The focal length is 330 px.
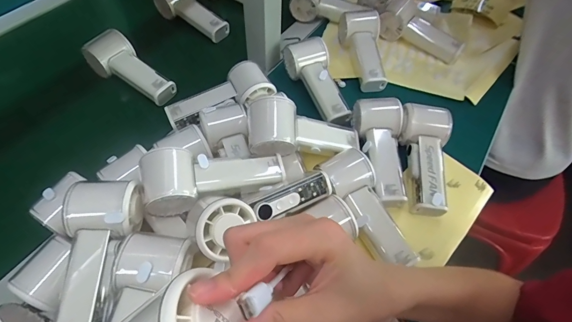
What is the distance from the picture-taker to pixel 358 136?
1.458ft

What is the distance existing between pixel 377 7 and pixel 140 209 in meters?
0.55

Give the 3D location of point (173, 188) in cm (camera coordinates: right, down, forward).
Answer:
(-11.1, 2.7, 32.3)

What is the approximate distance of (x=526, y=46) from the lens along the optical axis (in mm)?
577

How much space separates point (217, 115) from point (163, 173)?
0.390 feet

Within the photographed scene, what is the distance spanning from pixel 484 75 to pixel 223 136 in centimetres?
45.7

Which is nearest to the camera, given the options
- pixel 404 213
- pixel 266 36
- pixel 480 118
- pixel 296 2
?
pixel 404 213

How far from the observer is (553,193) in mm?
740

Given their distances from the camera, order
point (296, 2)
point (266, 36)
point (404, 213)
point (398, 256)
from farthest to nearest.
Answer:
point (296, 2), point (266, 36), point (404, 213), point (398, 256)

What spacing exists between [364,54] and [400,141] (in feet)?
0.55

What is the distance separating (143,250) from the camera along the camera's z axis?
0.29m

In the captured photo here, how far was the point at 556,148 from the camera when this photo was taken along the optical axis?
0.65 meters

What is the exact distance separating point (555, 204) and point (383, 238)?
61.5cm

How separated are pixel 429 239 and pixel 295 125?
0.21 m

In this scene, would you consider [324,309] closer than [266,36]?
Yes

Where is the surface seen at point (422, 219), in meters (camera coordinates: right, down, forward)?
(0.170, 0.073, 0.409)

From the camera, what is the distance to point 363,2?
628mm

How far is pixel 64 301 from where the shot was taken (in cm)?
27.9

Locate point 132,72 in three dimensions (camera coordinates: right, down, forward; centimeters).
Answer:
(-23.1, -13.3, 49.5)

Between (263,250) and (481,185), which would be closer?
(263,250)

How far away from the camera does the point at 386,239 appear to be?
364 mm

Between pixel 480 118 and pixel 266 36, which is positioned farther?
pixel 480 118

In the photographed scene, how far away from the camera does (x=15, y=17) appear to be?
636 millimetres
